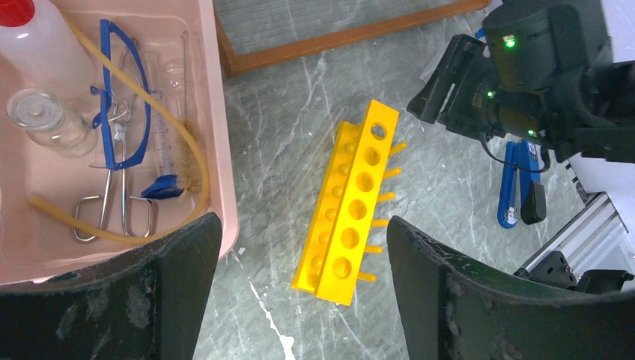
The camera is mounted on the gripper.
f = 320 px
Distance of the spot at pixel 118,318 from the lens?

3 inches

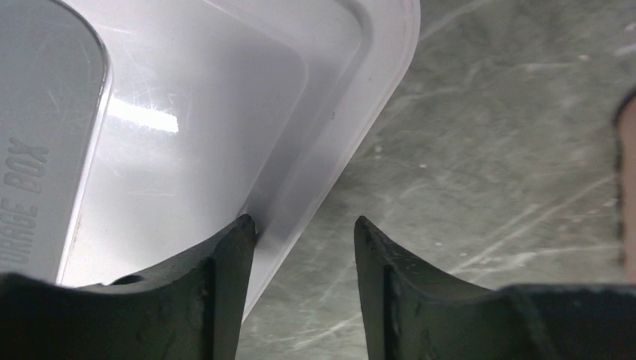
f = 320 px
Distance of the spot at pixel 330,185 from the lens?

6 inches

